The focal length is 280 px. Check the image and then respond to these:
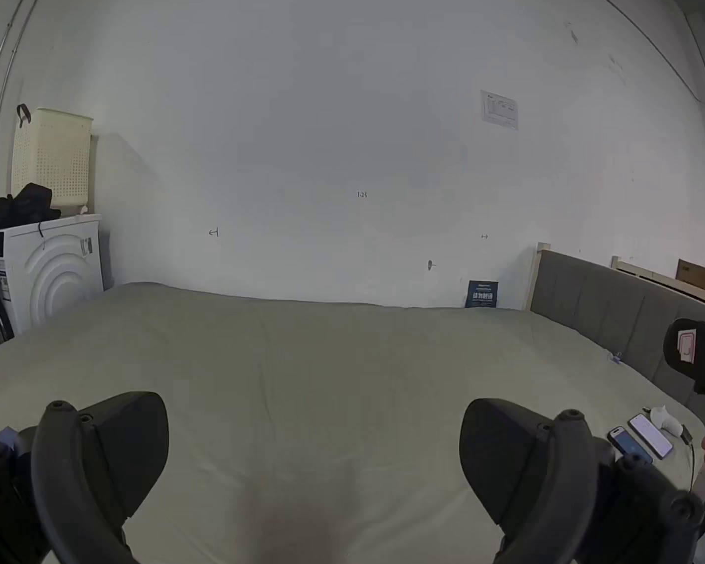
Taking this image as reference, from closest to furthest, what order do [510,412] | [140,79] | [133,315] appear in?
[510,412] < [133,315] < [140,79]

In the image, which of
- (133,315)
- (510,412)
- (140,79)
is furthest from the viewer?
(140,79)

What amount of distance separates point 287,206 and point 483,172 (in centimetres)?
90.1

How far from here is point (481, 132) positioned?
111.4 centimetres

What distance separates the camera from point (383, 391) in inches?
23.66

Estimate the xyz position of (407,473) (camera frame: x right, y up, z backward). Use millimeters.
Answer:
(96, -307, -385)

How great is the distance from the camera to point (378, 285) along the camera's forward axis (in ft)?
4.076

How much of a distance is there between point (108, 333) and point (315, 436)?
26.16 inches

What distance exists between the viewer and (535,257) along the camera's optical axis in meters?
1.253

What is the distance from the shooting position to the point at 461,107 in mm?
1074

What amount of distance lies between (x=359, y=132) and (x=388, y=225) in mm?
410

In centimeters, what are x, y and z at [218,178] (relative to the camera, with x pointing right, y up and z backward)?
(-56.2, 44.0, -105.0)

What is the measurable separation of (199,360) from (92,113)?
58.56 inches

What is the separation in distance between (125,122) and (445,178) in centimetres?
155.5

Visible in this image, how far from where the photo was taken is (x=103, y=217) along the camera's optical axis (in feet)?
3.342

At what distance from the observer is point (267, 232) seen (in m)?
1.132

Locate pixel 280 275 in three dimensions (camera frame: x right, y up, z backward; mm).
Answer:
(-306, 29, -1183)

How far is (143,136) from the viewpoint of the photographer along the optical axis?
95.0 cm

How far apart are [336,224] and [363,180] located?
0.707ft

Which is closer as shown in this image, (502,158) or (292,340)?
(292,340)

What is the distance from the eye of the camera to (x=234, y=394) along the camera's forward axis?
515 millimetres

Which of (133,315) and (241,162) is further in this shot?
(241,162)

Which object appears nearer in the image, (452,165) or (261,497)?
(261,497)
